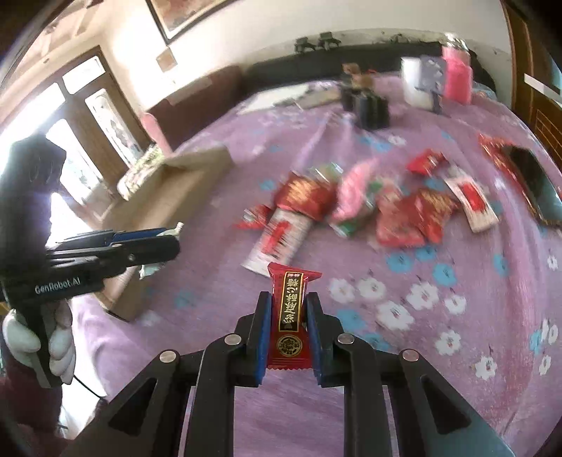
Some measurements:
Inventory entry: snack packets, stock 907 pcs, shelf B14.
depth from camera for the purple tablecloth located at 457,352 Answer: 101 mm.
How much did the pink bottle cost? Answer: Can't tell from the photo.
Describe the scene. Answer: A table with a purple flowered cloth holds a scatter of mostly red packets, with cups and bottles toward the back. Two black fingers reach in from the bottom edge, and a gloved hand with a black device is at the left. A door with glass panes and a dark sofa are in the background.
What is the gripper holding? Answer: It is holding a narrow red packet with a dark label and gold markings between its two black fingers.
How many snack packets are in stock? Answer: The entry lists 907 pcs in stock.
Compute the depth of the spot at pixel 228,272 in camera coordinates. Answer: 206 mm.
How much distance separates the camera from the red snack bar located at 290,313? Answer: 106 mm.
